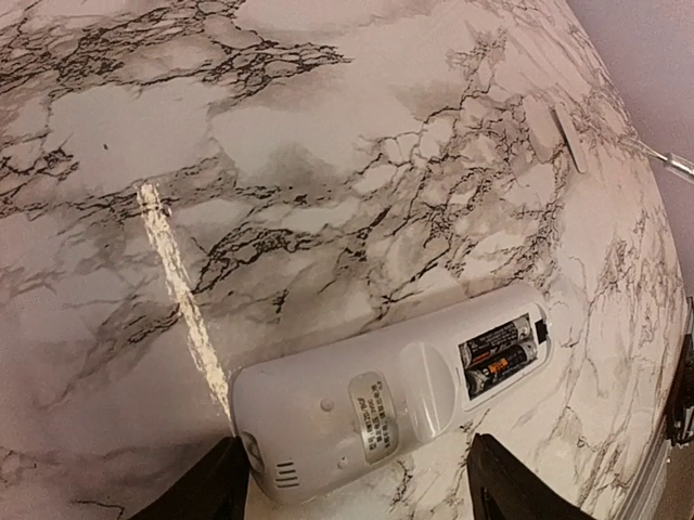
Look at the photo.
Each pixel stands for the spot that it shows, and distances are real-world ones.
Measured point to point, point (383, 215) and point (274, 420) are 0.086 m apart.
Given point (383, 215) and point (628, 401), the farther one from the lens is point (628, 401).
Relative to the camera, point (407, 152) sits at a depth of 0.155 m.
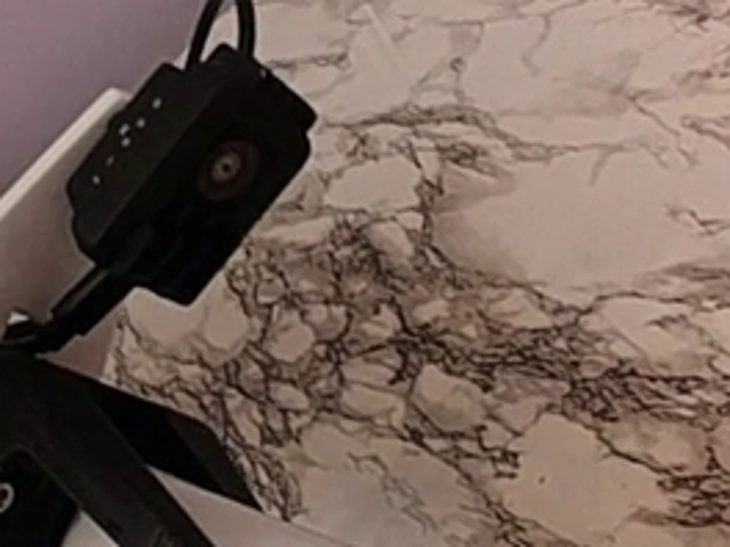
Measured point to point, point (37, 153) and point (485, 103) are 0.379 m apart.
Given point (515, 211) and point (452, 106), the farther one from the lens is point (452, 106).
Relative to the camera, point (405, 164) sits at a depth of 0.483 m.
